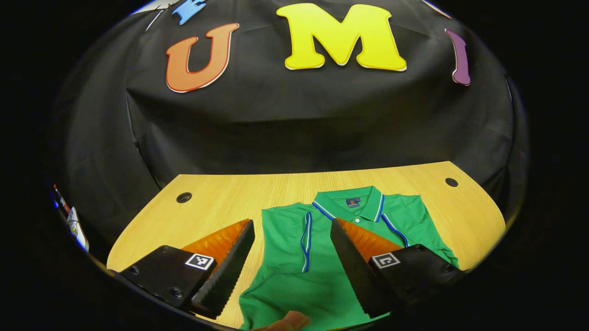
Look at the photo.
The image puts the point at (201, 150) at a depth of 42 centimeters.
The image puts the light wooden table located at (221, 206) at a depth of 36 centimeters.
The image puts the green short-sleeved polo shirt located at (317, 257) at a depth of 22 centimeters.
